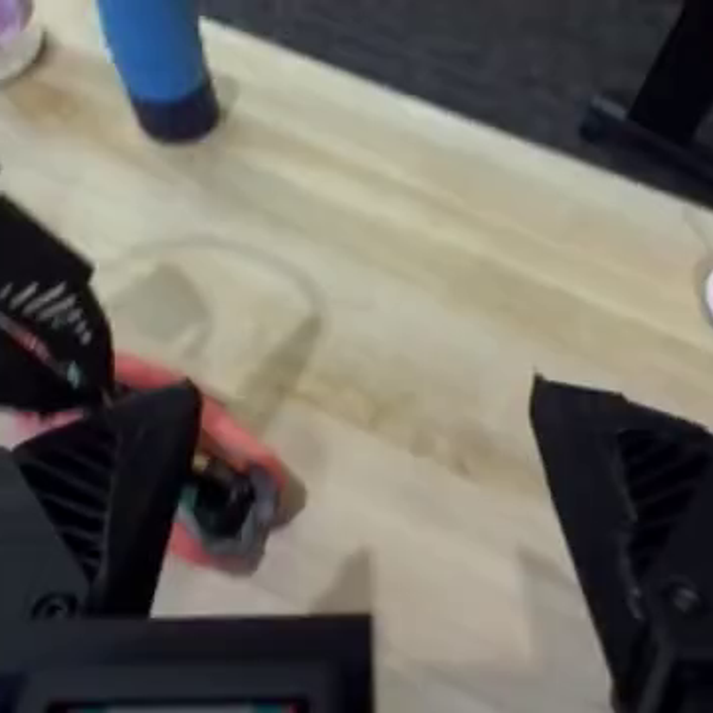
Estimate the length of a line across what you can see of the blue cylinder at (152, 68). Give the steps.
Physical size ≈ 6.8 cm
Edges: (121, 75), (204, 57)
Apparent size = √((204 − 121)² + (75 − 57)²) = 85 px
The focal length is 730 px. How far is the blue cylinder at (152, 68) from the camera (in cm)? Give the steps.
Distance from the camera = focal length × physical size / apparent size = 730 × 6.8 / 85 = 58.4 cm
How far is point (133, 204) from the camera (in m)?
0.626
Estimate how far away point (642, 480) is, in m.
0.139
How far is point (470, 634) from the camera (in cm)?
49.8
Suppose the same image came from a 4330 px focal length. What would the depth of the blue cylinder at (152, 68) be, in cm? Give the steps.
Distance from the camera = focal length × physical size / apparent size = 4330 × 6.8 / 85 = 346.4 cm
